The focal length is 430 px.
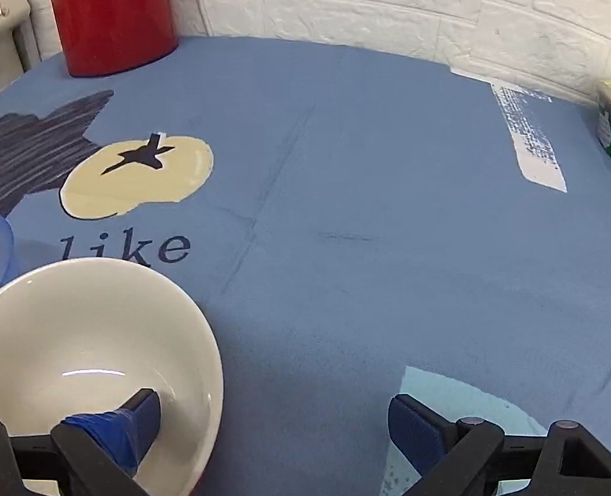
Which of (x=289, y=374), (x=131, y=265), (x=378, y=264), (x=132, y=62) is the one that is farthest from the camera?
(x=132, y=62)

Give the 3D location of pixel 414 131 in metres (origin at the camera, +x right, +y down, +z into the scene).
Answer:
(0.084, -0.090, 0.315)

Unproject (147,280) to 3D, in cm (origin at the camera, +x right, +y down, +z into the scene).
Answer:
(-5.3, 1.0, 13.7)

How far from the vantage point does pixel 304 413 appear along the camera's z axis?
161 mm

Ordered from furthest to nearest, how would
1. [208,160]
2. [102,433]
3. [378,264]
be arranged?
[208,160] > [378,264] > [102,433]

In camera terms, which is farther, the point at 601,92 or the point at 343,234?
the point at 601,92

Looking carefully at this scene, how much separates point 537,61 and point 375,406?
0.42 m

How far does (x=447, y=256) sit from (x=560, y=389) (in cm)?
9.2

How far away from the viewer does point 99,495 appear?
5.5 centimetres

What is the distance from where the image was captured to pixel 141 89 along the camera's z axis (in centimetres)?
37.0

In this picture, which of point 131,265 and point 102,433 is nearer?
point 102,433

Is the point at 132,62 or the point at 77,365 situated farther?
the point at 132,62

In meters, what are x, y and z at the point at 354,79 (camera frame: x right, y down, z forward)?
(0.046, -0.157, 0.378)

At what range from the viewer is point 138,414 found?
0.351ft

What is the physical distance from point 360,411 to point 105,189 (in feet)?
0.69

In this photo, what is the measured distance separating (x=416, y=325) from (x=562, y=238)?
130 mm

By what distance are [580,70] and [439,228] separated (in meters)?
0.33

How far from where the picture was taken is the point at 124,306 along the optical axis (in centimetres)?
14.0

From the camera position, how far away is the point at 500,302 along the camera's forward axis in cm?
20.3

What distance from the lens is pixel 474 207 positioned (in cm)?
25.5

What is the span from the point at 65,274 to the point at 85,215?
0.12 meters

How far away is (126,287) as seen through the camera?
0.14 m

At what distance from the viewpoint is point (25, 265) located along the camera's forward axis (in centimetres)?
21.2
